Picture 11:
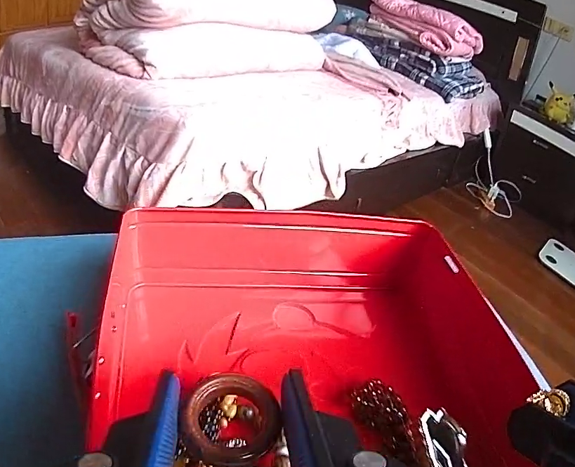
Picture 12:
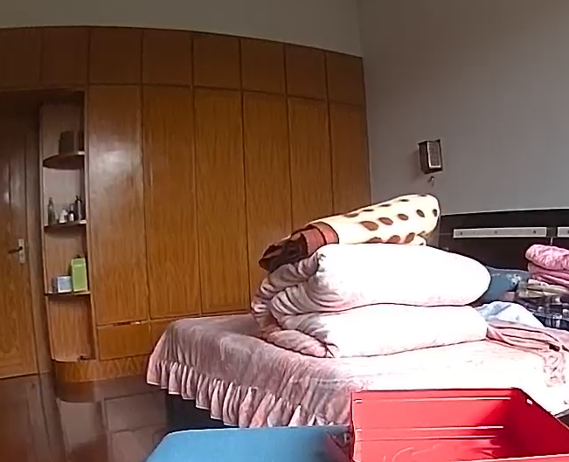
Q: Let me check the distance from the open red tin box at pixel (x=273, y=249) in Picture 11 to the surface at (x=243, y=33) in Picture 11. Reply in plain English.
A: It's about 0.919 metres.
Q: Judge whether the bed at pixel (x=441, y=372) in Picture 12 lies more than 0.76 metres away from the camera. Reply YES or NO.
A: YES
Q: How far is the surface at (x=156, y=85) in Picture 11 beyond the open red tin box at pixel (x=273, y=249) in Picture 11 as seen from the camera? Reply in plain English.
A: I'd say 0.587 metres.
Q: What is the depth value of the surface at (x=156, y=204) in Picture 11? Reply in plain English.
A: It's 0.811 metres away.
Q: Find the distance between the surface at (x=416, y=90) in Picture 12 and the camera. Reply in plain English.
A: Its depth is about 3.986 metres.
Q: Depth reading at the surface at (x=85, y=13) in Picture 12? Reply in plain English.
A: About 3.521 metres from the camera.
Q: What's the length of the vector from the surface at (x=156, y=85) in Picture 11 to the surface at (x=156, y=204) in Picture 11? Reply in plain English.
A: About 0.289 metres apart.
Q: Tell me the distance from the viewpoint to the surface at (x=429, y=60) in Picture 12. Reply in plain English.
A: Estimated at 3.854 metres.
